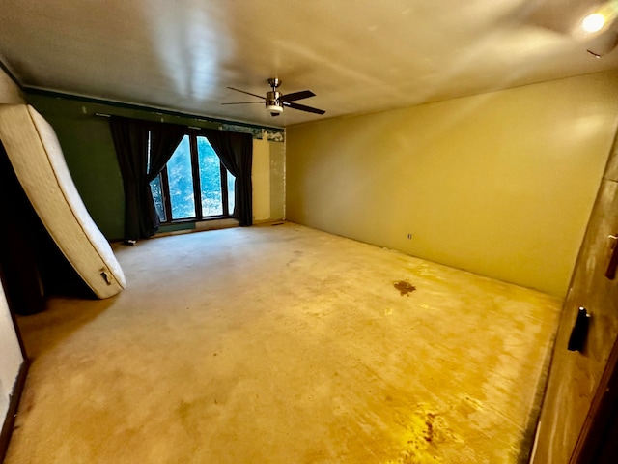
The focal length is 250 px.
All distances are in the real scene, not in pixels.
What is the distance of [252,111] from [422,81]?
9.21ft

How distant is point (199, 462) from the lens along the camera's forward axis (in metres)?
1.18

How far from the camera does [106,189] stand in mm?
4125

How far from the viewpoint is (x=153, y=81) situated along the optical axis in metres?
3.00

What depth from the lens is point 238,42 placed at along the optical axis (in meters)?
1.98

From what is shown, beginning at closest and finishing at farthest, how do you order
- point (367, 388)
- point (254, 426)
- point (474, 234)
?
point (254, 426)
point (367, 388)
point (474, 234)

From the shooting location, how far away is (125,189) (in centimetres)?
421

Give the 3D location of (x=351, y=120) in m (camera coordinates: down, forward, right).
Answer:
(-2.03, 4.60, 0.76)

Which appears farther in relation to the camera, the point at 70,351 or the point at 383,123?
the point at 383,123

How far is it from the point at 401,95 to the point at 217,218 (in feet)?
13.3

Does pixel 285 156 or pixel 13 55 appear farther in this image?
pixel 285 156

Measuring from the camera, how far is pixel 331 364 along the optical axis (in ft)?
5.82

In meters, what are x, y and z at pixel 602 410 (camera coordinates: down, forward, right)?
(0.29, 0.41, 0.48)

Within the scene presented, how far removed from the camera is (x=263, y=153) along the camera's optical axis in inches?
227

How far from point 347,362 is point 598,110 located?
3302mm

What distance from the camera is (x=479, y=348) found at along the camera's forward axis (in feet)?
6.45

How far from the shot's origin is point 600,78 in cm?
238

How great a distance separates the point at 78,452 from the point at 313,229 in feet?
15.4

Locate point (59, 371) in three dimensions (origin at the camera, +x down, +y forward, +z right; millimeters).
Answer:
(906, 1643, -1621)

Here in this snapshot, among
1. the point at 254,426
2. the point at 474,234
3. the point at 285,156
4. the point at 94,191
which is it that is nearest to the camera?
the point at 254,426

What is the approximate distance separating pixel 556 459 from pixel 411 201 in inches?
142

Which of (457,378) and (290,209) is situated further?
(290,209)

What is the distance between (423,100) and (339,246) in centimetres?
250
